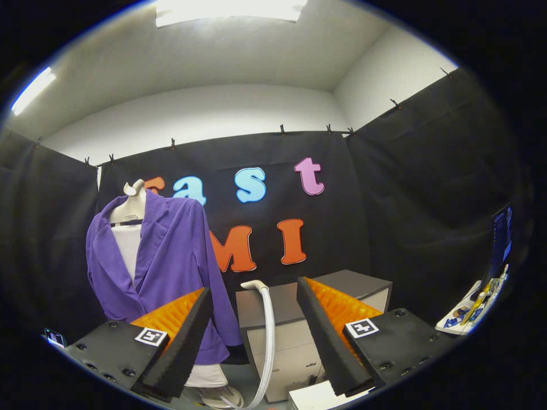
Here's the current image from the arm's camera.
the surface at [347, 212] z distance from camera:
1132 millimetres.
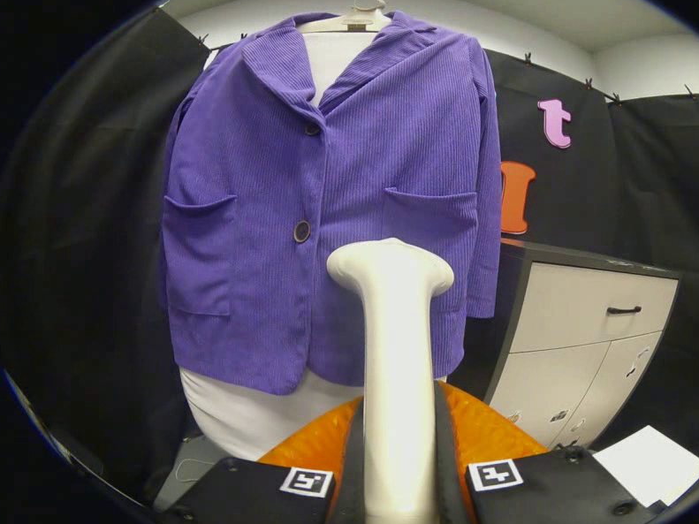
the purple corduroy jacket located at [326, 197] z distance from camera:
261 millimetres.
